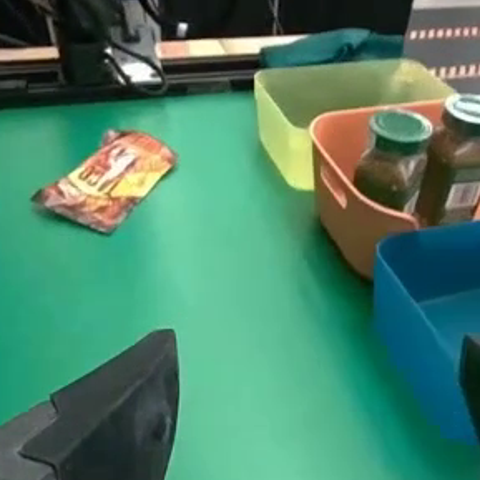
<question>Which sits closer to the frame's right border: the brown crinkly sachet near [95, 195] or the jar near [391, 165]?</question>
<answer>The jar</answer>
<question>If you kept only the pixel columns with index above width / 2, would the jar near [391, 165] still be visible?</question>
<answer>Yes</answer>
